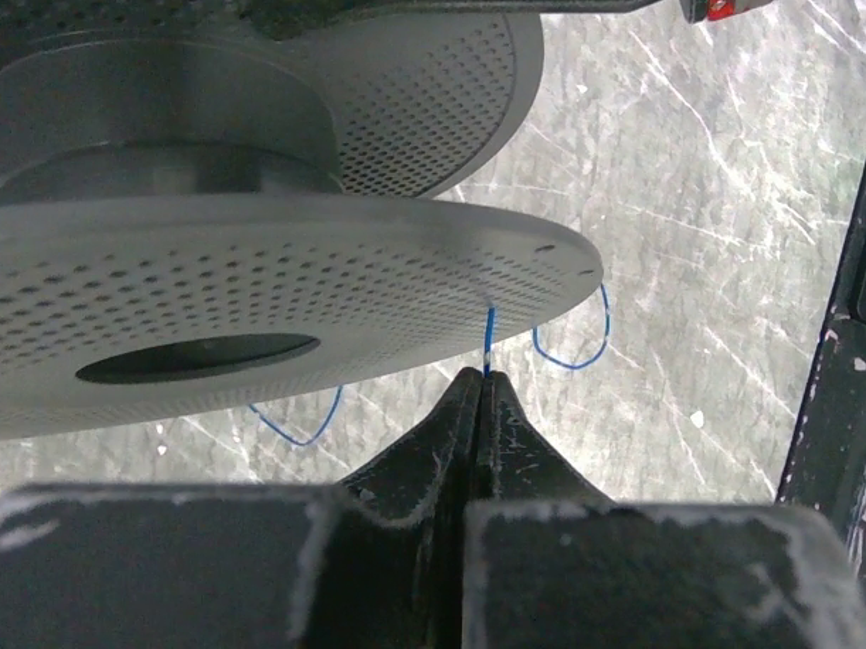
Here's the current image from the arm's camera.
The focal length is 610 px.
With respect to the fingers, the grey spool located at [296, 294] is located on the left.
